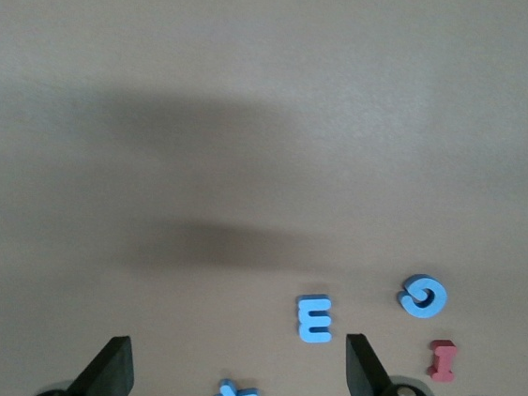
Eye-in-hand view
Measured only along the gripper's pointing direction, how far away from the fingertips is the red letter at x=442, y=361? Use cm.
Around 10.5 cm to go.
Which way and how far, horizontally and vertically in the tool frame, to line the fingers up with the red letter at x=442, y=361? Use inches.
Move the gripper 5.9 in right and 2.8 in down.
